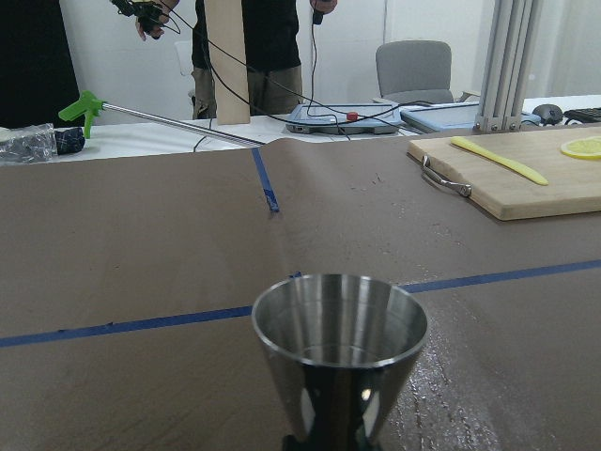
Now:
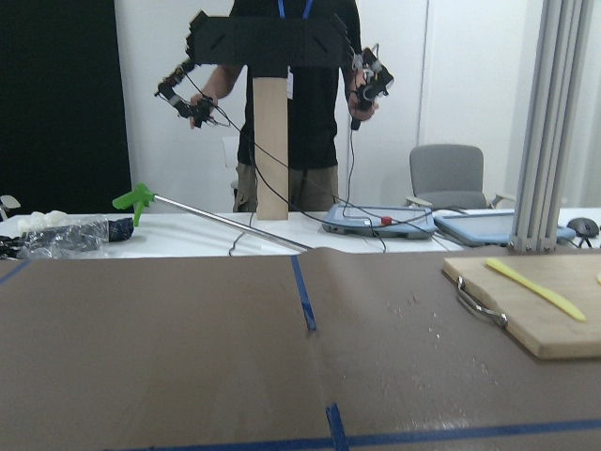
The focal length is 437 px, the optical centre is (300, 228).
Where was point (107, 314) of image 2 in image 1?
[57, 211]
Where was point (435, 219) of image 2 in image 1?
[401, 113]
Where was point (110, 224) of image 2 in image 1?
[57, 134]
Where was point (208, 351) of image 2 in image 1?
[167, 237]
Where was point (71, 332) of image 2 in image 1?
[19, 230]
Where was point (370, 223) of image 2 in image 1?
[335, 119]
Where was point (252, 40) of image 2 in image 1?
out of view
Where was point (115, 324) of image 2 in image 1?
[66, 220]
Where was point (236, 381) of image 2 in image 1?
[197, 261]
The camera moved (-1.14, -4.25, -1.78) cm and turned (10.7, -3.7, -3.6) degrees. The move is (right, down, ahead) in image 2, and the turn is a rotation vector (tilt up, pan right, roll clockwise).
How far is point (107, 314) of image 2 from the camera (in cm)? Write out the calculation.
Match in image 1: (57, 211)
Lens distortion: small
Corrected for the turn = (57, 211) rotated by (-10.7, 3.7, 3.6) degrees = (90, 278)
Parallax in y = 278 - 314 = -36 px
Pixels from centre = 278 - 228 = 50 px
Depth = (focal length × move down - pixels from centre × move ahead) / parallax = (437 × (-4.25) - 50 × (-1.78)) / (-36) = (-1857.25 - (-89)) / (-36) = -1768.25 / (-36) = 49.1 cm
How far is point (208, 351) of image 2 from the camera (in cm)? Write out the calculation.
Match in image 1: (167, 237)
Lens distortion: small
Corrected for the turn = (167, 237) rotated by (-10.7, 3.7, 3.6) degrees = (192, 311)
Parallax in y = 311 - 351 = -40 px
Pixels from centre = 311 - 228 = 83 px
Depth = (focal length × move down - pixels from centre × move ahead) / parallax = (437 × (-4.25) - 83 × (-1.78)) / (-40) = (-1857.25 - (-147.74)) / (-40) = -1709.51 / (-40) = 42.7 cm
